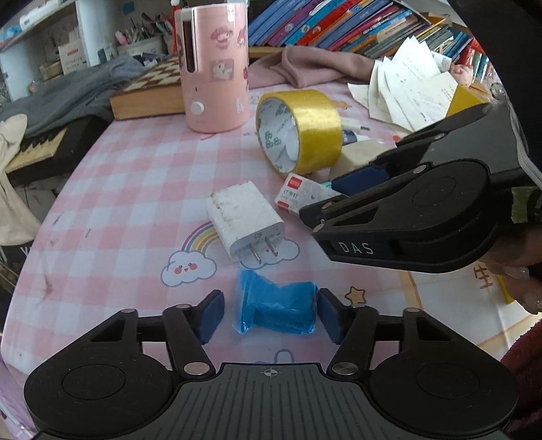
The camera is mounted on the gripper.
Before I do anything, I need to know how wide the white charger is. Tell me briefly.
The width of the white charger is 44 millimetres.
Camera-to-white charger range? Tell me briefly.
The depth of the white charger is 175 millimetres.
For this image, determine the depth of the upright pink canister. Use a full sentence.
The range from the camera to the upright pink canister is 220 millimetres.
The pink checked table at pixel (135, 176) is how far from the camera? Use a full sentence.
The estimated depth of the pink checked table from the camera is 242 millimetres.
